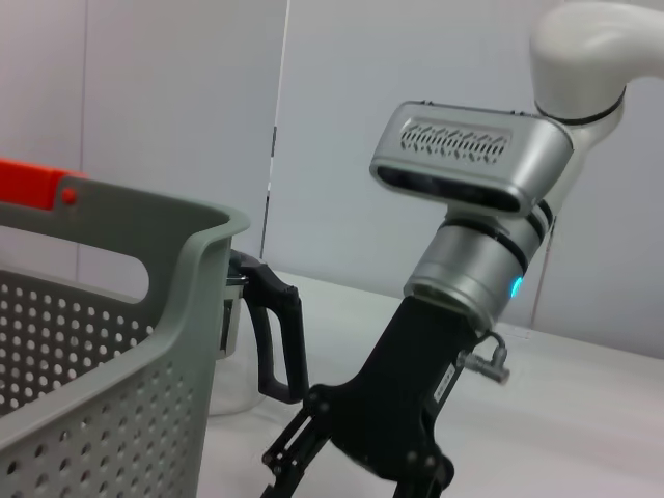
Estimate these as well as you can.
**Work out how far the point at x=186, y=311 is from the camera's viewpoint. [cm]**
Around 24.3 cm.

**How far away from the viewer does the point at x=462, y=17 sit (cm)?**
Around 78.1 cm.

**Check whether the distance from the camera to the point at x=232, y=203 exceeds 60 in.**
No.

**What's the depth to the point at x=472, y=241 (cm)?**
Around 36.2 cm.

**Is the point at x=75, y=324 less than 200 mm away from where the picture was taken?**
No.

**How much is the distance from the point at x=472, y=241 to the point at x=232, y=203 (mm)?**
Around 494 mm.

